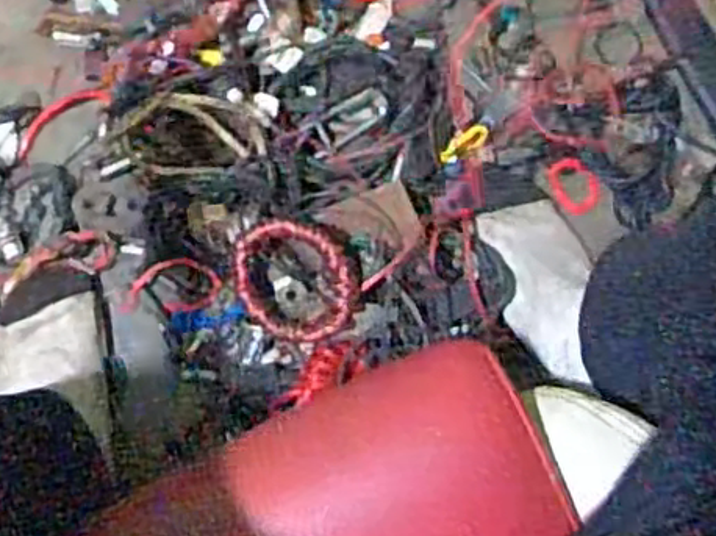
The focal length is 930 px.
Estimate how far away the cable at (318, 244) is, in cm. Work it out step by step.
Edges: (233, 282), (358, 282)
True size ≈ 9.9 cm
Apparent size = 358 - 233 = 125 px
Depth = focal length · true size / apparent size = 930 · 9.9 / 125 = 73.7 cm
